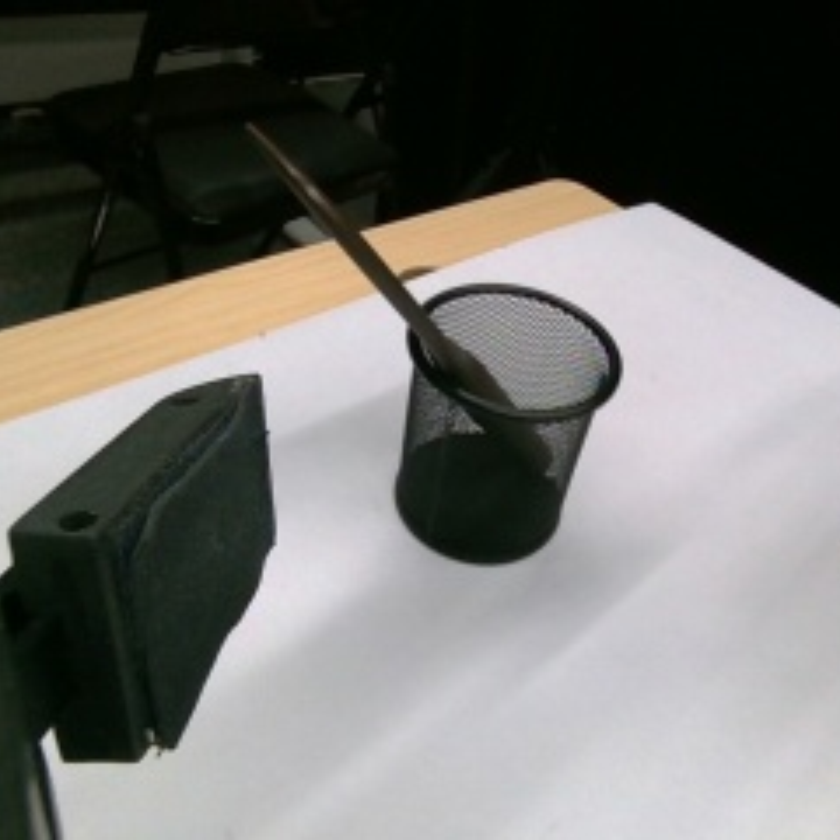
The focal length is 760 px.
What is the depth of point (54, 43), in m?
1.40
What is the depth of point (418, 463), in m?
0.33
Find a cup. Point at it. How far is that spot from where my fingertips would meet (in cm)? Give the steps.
Where the fingertips would meet: at (581, 433), depth ≈ 11.2 cm
Cup: at (491, 449), depth ≈ 30.5 cm
Forward = object depth - fingertip depth = 30.5 - 11.2 = 19.3 cm
Right of the fingertips ≈ -1.9 cm
Down from the fingertips ≈ 1.0 cm
Total distance = sqrt(forward^2 + right^2 + down^2) = sqrt(19.3^2 + (-1.9)^2 + 1.0^2) = 19.4 cm
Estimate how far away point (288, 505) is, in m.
0.36
